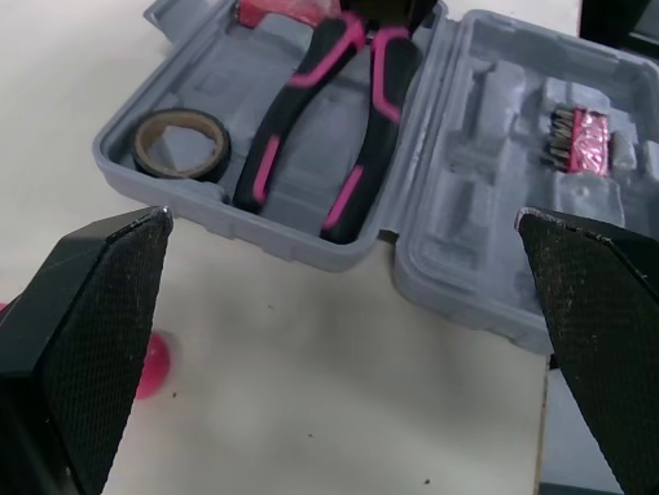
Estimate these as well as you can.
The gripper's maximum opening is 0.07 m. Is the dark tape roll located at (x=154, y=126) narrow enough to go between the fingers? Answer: yes
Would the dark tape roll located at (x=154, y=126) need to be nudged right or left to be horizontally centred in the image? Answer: right
